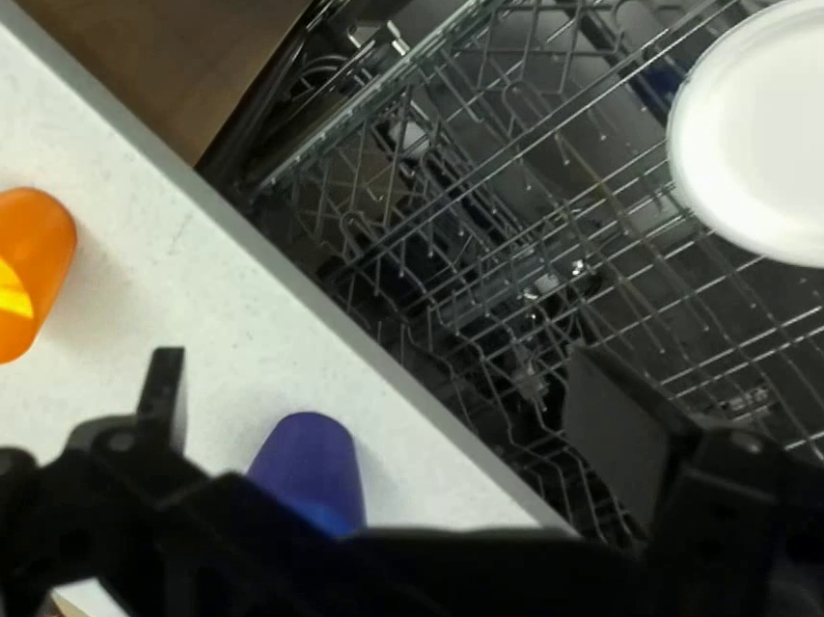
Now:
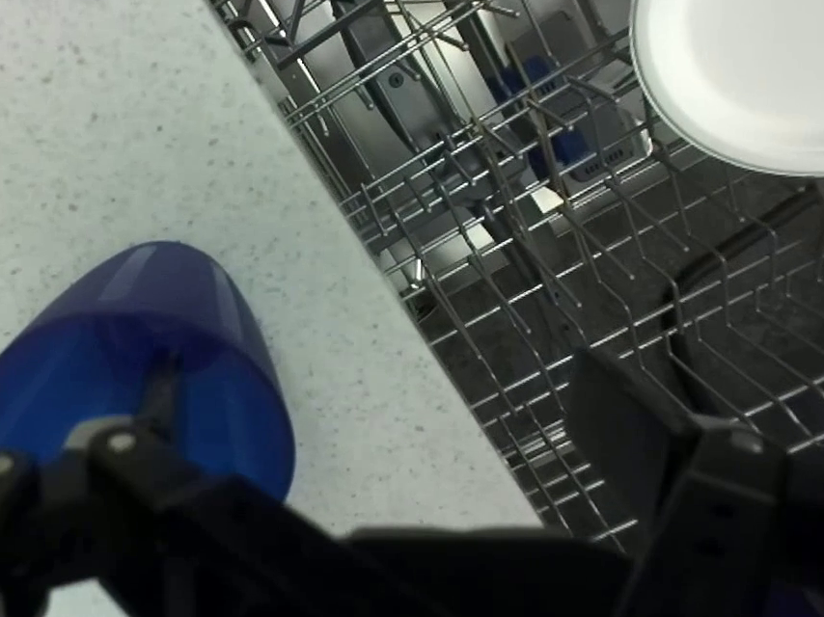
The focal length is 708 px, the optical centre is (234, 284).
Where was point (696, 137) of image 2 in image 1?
[730, 237]
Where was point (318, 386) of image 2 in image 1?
[404, 478]
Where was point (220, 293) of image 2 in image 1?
[330, 461]
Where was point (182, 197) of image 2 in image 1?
[311, 392]
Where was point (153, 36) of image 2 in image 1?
[285, 325]
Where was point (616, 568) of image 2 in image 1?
on the gripper
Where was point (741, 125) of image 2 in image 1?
[770, 226]
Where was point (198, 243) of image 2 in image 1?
[323, 412]
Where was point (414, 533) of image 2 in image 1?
on the gripper
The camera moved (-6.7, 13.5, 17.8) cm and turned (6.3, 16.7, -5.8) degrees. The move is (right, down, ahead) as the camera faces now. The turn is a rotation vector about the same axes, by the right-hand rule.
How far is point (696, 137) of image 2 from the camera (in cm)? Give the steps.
Same point in image 1: (730, 237)
Lens distortion: small
With the camera's turn undone = (730, 237) rotated by (-6.3, -16.7, 5.8) degrees = (467, 350)
Disparity in x = 467 - 696 = -229 px
Pixels from centre = 467 - 234 = 233 px
Depth = (focal length × move right - pixels from centre × move ahead) / disparity = (708 × (-6.7) - 233 × 17.8) / (-229) = (-4743.6 - 4147.4) / (-229) = -8891 / (-229) = 38.8 cm
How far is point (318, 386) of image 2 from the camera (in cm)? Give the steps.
Same point in image 1: (404, 478)
Lens distortion: small
With the camera's turn undone = (404, 478) rotated by (-6.3, -16.7, 5.8) degrees = (172, 566)
Disparity in y = 566 - 386 = 180 px
Pixels from centre = 566 - 284 = 282 px
Depth = (focal length × move down - pixels from centre × move ahead) / disparity = (708 × 13.5 - 282 × 17.8) / 180 = (9558 - 5019.6) / 180 = 4538.4 / 180 = 25.2 cm
